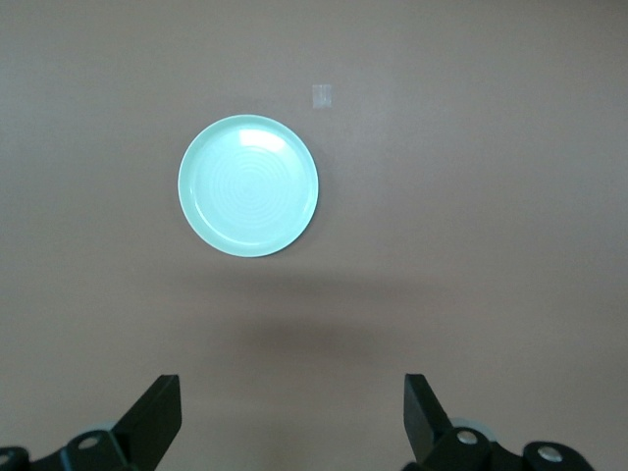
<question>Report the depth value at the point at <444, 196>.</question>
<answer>I'd estimate 20.0 inches.</answer>
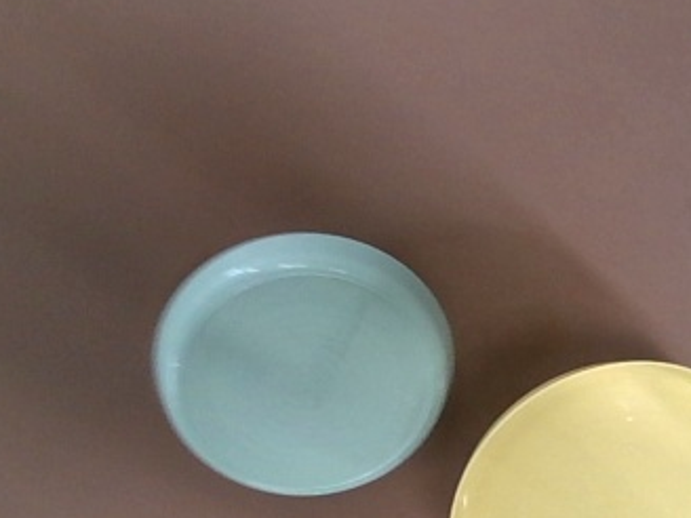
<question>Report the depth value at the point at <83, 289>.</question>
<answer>I'd estimate 19.0 inches.</answer>
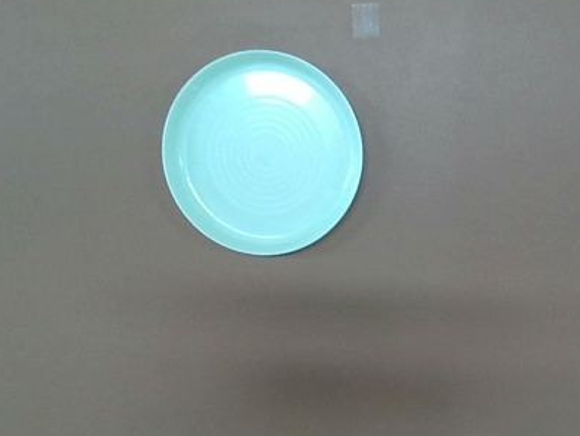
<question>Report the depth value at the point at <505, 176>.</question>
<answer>I'd estimate 20.4 inches.</answer>
